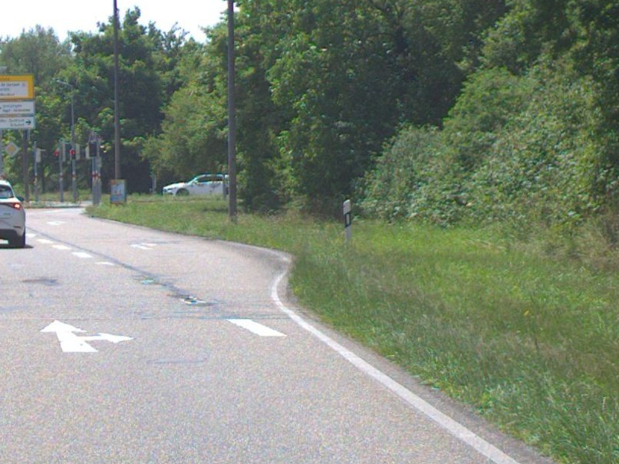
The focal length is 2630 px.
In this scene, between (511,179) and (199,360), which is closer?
(199,360)

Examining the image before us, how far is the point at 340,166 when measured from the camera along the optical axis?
7809cm

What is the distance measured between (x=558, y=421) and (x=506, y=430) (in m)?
0.70

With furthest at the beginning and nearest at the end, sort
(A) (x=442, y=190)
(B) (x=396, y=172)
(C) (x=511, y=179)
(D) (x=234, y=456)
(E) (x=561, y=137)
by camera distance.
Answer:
(B) (x=396, y=172) > (A) (x=442, y=190) > (C) (x=511, y=179) > (E) (x=561, y=137) > (D) (x=234, y=456)

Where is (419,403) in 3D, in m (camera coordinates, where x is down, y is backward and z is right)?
(1.10, -16.97, 0.71)

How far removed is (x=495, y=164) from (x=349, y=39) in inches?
688

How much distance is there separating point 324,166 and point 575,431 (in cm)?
6456

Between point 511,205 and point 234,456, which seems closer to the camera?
point 234,456

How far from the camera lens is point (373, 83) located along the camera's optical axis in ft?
258

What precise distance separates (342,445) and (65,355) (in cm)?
725

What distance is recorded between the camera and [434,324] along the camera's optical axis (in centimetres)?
2197

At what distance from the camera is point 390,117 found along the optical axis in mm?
75010

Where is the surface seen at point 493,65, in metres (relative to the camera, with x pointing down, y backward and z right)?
(-4.21, -67.20, 4.67)

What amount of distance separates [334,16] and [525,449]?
63.9 m

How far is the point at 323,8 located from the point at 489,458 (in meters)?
65.0

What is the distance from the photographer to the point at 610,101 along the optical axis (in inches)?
1691

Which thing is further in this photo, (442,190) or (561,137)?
(442,190)

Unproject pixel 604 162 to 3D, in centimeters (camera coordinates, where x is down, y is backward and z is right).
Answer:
(-121, -4597, 510)

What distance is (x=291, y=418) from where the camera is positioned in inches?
631

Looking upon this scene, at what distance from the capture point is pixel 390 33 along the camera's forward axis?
76895mm

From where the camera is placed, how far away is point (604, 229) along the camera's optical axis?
148 ft

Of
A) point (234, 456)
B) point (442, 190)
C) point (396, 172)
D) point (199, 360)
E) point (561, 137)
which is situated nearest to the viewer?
point (234, 456)

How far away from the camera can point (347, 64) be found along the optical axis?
7604 cm
